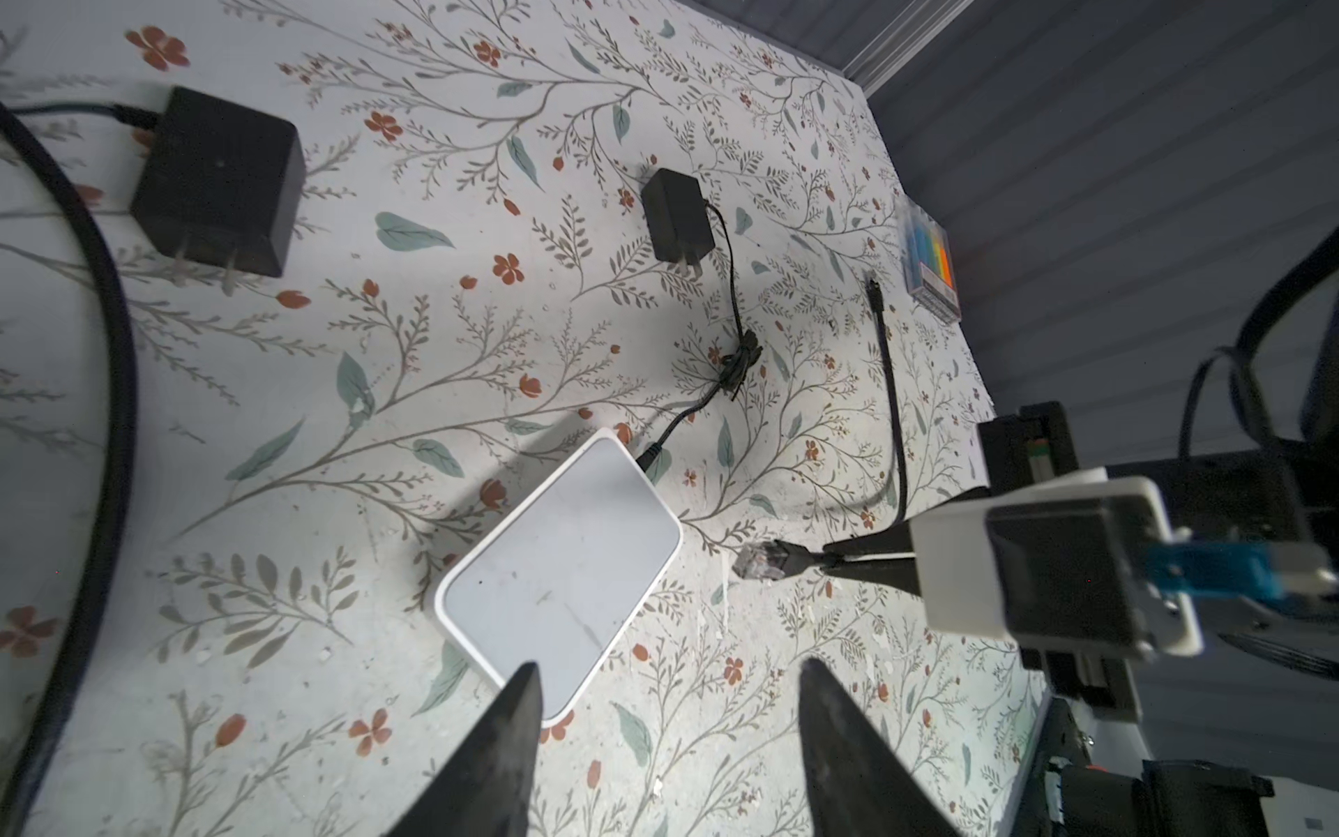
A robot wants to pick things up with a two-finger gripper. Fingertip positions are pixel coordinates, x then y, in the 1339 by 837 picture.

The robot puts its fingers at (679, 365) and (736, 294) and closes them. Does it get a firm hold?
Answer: No

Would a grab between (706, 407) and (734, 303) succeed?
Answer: No

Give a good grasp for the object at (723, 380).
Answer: [[715, 414], [746, 315]]

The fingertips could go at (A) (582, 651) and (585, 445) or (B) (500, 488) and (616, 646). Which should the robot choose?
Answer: B

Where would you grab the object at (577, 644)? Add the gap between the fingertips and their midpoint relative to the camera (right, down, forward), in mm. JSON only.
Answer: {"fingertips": [[498, 485], [624, 640]], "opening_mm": 90, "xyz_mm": [-48, 63, 215]}

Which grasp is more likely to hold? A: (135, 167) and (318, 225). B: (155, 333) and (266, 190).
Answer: A

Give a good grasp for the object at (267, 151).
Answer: [[109, 180], [328, 243]]

